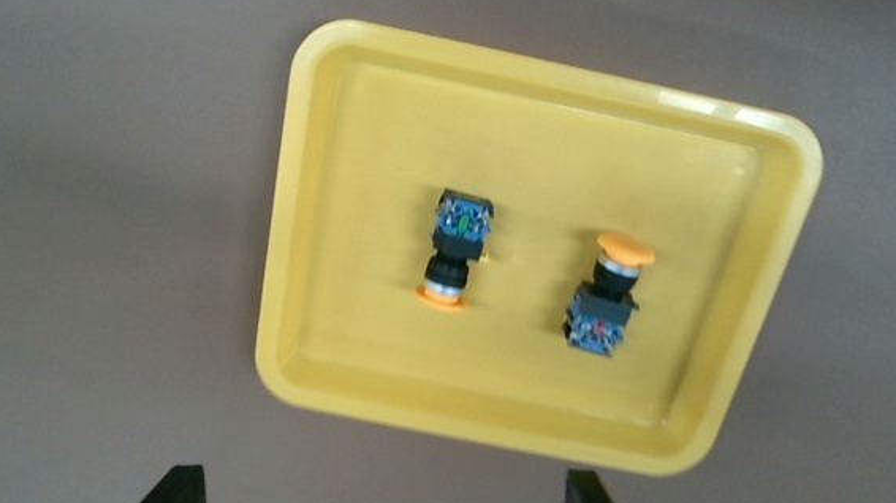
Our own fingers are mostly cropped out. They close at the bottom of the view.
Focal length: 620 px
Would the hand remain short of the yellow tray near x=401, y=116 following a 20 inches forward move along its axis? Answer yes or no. no
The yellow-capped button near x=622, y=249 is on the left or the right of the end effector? right
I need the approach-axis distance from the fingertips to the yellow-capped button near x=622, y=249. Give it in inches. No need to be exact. approx. 9 inches
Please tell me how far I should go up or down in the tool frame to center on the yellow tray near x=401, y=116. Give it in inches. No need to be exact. 5 inches up
